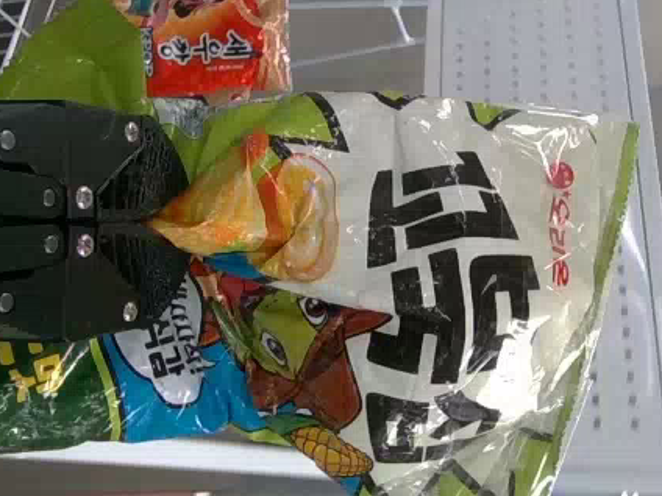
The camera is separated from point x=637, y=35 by 516 millimetres.
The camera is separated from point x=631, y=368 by 427 millimetres.
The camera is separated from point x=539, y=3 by 554 millimetres.
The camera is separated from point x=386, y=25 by 1909 millimetres.
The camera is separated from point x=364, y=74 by 1855 millimetres.
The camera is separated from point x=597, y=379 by 432 millimetres.
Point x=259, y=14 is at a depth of 615 millimetres.
